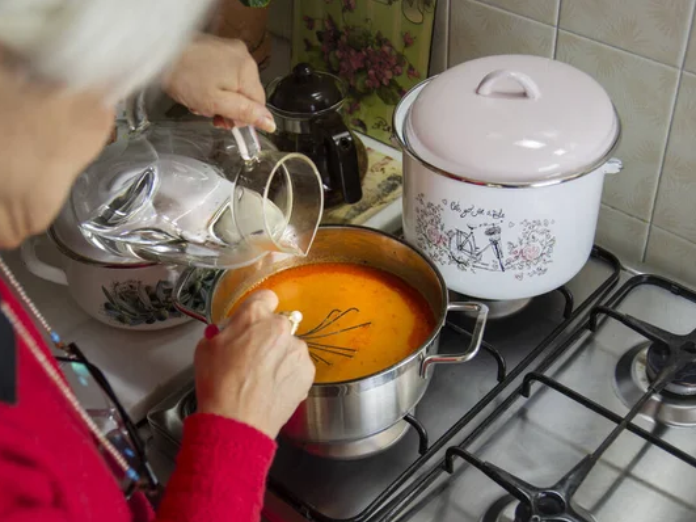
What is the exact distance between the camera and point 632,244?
1.01 m

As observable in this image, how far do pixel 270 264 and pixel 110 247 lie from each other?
7.0 inches

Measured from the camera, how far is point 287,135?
3.31 ft

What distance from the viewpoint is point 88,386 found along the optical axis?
28.9 inches

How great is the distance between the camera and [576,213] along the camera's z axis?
81 cm

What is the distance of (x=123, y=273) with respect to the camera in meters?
0.87

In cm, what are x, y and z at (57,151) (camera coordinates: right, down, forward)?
(-15, -6, 44)

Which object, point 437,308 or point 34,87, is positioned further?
point 437,308

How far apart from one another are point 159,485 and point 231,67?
0.39 meters

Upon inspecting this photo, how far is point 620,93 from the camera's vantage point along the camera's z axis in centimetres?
92

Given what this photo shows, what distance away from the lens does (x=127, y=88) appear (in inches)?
17.1

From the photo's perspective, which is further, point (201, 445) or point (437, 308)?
point (437, 308)

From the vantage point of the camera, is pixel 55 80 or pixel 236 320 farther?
pixel 236 320

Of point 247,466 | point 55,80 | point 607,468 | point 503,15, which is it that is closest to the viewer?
point 55,80

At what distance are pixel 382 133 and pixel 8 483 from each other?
818mm

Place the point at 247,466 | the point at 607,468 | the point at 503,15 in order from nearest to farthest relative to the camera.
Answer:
the point at 247,466
the point at 607,468
the point at 503,15

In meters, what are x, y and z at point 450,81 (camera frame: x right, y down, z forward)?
(0.10, -0.18, 0.82)

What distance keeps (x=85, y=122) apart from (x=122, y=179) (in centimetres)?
39

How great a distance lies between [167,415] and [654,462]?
47cm

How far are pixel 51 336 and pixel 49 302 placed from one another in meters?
0.35

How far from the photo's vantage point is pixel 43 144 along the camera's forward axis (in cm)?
43

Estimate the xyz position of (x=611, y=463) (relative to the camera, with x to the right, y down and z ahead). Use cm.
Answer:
(24, 19, 77)

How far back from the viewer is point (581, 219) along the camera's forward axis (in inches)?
32.3
